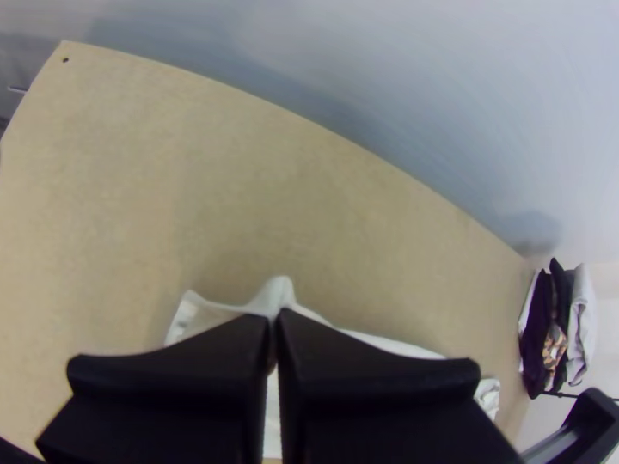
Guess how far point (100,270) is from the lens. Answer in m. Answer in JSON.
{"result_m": 0.196}
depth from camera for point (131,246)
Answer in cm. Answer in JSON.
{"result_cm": 21.2}
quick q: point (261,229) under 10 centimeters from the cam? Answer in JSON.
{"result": false}
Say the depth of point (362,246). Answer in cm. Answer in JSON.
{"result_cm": 32.5}
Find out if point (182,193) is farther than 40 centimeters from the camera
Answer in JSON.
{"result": false}
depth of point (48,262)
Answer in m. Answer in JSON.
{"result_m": 0.172}
